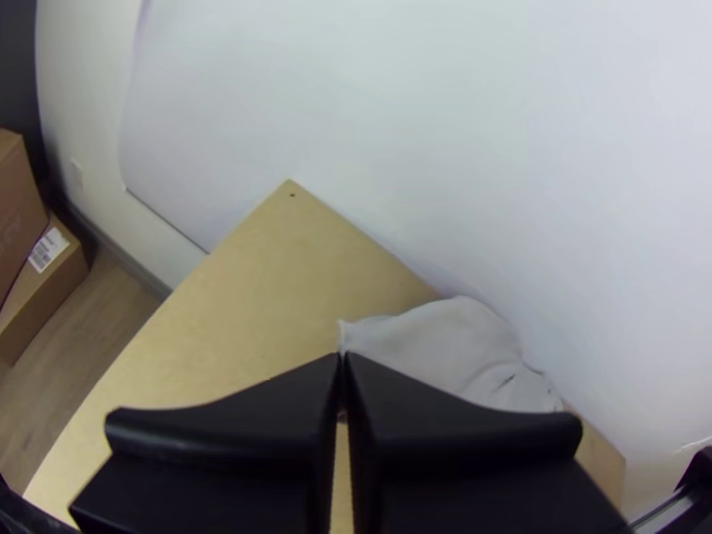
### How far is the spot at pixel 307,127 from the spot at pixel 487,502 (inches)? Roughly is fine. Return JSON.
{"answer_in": 19}

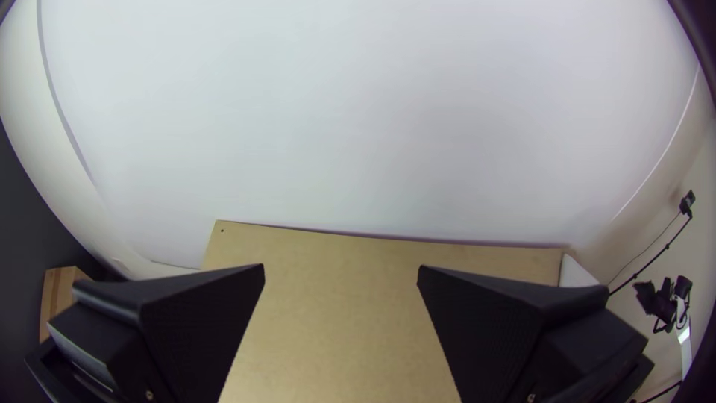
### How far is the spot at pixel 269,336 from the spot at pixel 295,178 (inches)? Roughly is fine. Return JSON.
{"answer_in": 12}

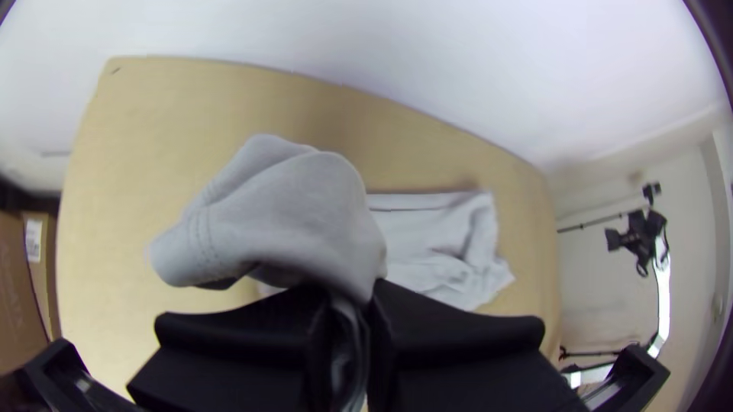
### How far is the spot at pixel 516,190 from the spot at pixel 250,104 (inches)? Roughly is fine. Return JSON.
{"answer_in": 26}

